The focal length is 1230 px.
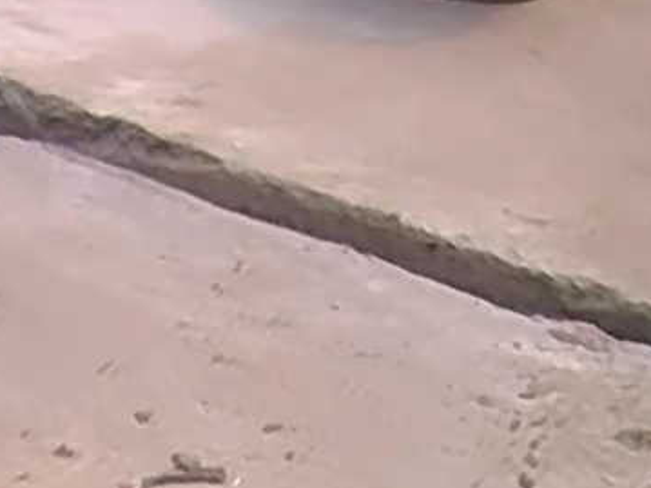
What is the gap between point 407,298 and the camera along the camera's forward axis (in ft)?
2.14

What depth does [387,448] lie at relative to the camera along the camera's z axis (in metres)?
0.54

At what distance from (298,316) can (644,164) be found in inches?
11.88

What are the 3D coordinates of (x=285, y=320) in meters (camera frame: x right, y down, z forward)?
(-0.020, 0.039, 0.626)

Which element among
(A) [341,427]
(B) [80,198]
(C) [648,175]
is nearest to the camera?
(A) [341,427]

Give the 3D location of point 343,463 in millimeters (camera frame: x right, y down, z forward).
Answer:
(7, 93, 530)

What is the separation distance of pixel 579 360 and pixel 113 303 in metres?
0.23

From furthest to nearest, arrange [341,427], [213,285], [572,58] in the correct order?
[572,58], [213,285], [341,427]

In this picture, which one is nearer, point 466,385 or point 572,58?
point 466,385

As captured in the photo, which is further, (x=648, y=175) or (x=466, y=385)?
(x=648, y=175)

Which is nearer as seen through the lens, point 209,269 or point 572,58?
point 209,269

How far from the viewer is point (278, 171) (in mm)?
772

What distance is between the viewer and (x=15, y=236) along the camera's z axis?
672mm

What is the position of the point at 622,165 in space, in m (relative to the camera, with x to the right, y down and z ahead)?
(0.192, -0.051, 0.815)

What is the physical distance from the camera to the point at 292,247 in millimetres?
695

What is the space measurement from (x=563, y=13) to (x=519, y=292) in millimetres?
422

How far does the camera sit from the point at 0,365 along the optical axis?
57.4 cm

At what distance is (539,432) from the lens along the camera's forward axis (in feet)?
1.84

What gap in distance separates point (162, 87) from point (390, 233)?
0.23 meters

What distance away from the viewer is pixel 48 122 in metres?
0.83

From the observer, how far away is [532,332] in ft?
2.09

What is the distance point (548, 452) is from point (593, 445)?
23 mm

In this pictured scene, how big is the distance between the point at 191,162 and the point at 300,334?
20.7 cm
